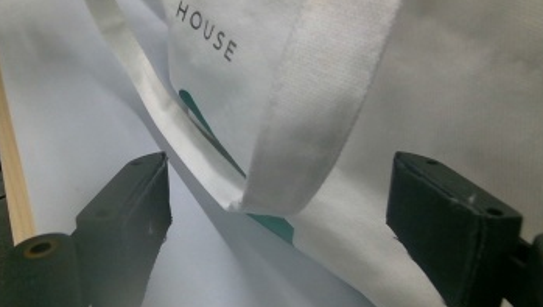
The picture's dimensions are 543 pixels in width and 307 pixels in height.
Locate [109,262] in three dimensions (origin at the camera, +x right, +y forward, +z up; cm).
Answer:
(-3.2, 6.5, -2.2)

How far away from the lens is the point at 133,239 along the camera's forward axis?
0.226 feet

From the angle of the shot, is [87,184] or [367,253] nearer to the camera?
[367,253]

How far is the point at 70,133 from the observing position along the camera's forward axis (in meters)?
0.285

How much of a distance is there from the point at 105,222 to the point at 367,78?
2.76 inches

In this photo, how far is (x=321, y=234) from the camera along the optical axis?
0.169m

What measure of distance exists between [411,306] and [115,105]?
10.89 inches

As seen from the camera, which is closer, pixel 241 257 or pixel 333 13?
pixel 333 13

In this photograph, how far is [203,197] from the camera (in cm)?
24.2

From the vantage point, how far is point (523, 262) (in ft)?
0.229

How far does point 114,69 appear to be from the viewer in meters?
0.331

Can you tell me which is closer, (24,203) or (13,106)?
(24,203)

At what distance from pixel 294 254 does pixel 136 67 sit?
0.188 metres

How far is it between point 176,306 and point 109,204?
0.156 metres

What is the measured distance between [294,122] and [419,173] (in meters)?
0.035

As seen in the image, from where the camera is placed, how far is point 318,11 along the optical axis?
90 mm

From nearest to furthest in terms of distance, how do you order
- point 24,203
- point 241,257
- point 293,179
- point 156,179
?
point 156,179
point 293,179
point 241,257
point 24,203

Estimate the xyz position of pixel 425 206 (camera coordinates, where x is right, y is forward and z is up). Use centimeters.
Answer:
(3.7, 8.4, -1.3)

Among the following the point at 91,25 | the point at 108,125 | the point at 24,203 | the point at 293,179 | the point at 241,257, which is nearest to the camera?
the point at 293,179

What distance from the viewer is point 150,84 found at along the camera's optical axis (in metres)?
0.265

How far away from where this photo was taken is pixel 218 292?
8.03 inches

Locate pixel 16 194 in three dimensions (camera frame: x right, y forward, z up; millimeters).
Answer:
(-207, 259, -33)

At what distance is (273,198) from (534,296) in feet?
0.234
